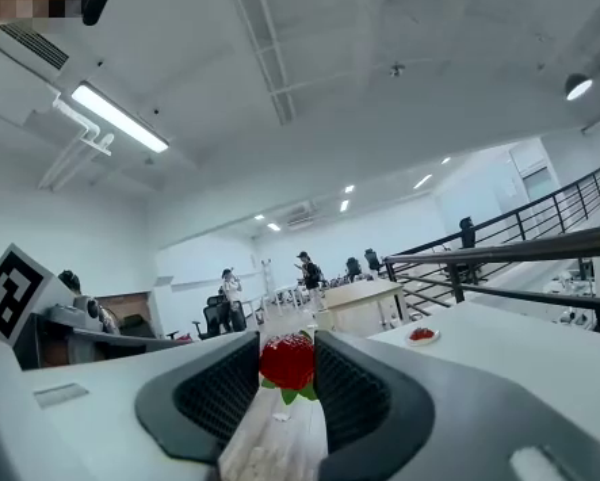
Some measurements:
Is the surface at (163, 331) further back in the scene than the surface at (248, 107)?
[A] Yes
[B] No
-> [A]
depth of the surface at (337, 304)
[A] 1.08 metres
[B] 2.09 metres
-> [B]
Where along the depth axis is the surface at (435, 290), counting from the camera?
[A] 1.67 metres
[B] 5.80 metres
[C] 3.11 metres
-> [C]
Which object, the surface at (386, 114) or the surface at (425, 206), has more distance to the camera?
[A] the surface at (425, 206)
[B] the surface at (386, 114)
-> [A]
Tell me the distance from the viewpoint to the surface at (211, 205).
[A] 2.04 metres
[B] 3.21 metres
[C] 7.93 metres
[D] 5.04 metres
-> [B]
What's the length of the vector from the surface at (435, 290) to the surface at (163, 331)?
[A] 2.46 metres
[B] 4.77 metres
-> [B]
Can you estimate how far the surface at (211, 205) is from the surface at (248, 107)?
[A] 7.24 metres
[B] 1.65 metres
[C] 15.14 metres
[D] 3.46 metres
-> [B]
